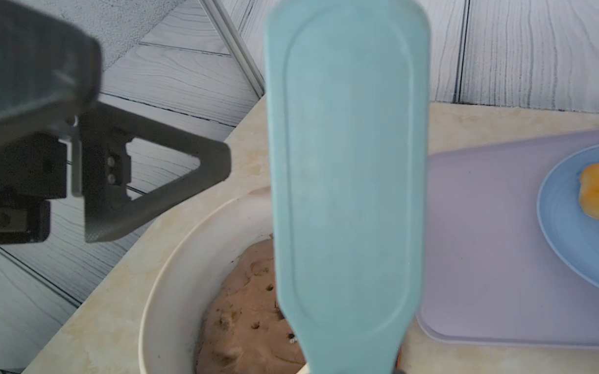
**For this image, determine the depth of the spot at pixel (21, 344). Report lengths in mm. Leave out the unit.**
645

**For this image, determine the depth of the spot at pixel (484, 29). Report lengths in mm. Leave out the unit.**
492

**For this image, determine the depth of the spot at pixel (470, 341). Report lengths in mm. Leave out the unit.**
316

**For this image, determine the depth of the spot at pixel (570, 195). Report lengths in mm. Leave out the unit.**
346

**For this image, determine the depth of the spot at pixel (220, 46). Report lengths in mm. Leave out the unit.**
785

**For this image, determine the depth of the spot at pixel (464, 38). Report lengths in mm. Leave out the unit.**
508

